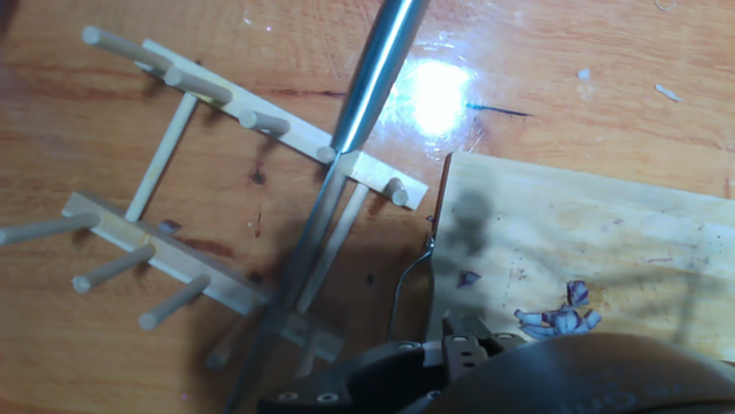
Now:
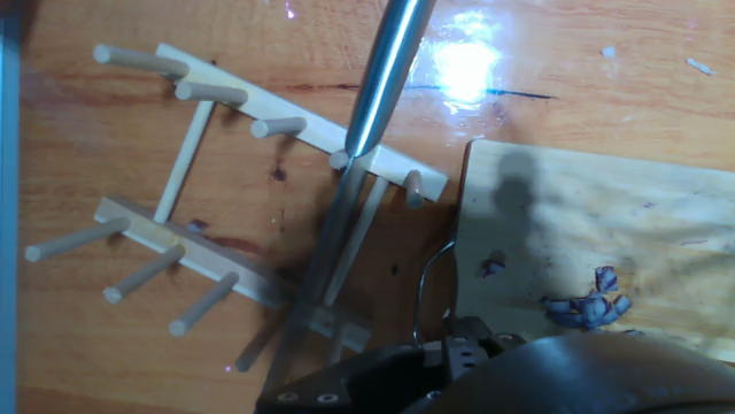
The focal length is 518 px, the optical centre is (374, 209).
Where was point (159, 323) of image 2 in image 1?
[121, 328]
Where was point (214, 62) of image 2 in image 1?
[199, 62]
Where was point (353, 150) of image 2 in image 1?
[340, 145]
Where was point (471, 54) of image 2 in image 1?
[453, 69]
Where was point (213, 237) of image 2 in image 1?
[184, 239]
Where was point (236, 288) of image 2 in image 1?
[206, 291]
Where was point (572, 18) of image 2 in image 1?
[549, 42]
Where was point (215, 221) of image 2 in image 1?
[188, 222]
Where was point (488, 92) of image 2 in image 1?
[469, 107]
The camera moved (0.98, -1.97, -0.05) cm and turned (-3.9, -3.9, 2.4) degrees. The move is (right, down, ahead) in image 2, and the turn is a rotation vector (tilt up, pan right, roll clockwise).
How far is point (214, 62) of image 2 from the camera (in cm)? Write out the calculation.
Match in image 1: (199, 62)
Lens distortion: small
Without the rotation = (199, 62) rotated by (3.9, 3.9, -2.4) degrees = (228, 33)
Disparity in y = 33 − 62 = -29 px
Pixels from centre = 33 − 209 = -176 px
Depth = (focal length × move down − pixels from centre × move ahead) ÷ disparity = (518 × (-1.97) − (-176) × (-0.05)) ÷ (-29) = (-1020.46 − 8.8) ÷ (-29) = -1029.26 ÷ (-29) = 35.5 cm
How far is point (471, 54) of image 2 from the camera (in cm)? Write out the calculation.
Match in image 1: (453, 69)
Lens distortion: small
Without the rotation = (453, 69) rotated by (3.9, 3.9, -2.4) degrees = (485, 24)
Disparity in y = 24 − 54 = -30 px
Pixels from centre = 24 − 209 = -185 px
Depth = (focal length × move down − pixels from centre × move ahead) ÷ disparity = (518 × (-1.97) − (-185) × (-0.05)) ÷ (-30) = (-1020.46 − 9.25) ÷ (-30) = -1029.71 ÷ (-30) = 34.3 cm
